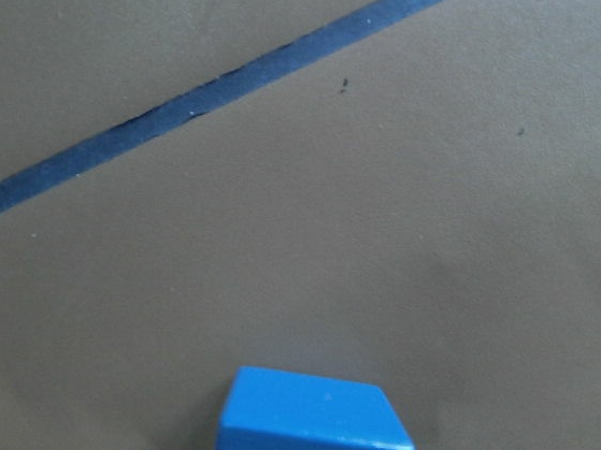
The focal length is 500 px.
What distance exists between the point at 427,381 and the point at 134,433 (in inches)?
4.16

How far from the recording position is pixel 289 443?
125 mm

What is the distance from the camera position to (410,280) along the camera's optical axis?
0.180m

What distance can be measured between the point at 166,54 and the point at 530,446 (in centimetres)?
19.4

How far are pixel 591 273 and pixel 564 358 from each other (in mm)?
32

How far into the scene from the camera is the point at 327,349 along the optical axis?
0.179 metres

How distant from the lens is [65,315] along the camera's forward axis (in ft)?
0.576

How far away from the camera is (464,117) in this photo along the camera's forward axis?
0.595 feet

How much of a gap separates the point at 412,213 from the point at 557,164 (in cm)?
5.6

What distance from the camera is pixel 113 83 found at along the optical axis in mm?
177

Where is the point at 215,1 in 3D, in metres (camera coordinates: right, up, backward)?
(-0.031, 0.082, -0.178)

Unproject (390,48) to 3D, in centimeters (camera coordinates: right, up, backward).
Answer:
(3.3, 6.5, -18.1)

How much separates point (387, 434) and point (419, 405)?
0.054 metres

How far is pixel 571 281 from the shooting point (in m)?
0.182

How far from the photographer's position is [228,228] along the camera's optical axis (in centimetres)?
17.8

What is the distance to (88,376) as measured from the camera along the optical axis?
176 millimetres

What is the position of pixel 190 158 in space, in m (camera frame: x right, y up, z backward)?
(-0.040, 0.024, -0.178)

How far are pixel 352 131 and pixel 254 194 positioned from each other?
0.139 feet
